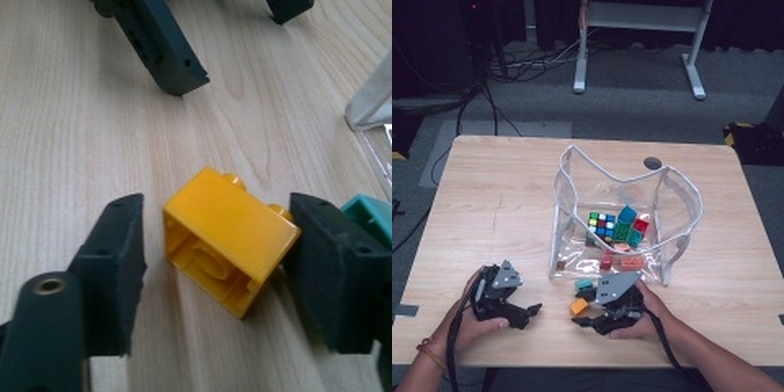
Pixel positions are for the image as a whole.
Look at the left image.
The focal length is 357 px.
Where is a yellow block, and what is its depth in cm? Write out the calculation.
Position in the image: (231, 239)
Edge pixels: (168, 199), (273, 272)
Size in the image = sqrt((273 - 168)^2 + (272 - 199)^2) = 128 px
Physical size: about 2.9 cm
Distance = focal length * physical size / size in the image = 357 * 2.9 / 128 = 8.1 cm
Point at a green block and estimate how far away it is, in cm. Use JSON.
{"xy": [382, 227], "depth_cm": 9.4}
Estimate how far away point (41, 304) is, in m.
0.06
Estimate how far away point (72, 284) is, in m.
0.07
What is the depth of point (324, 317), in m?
0.08
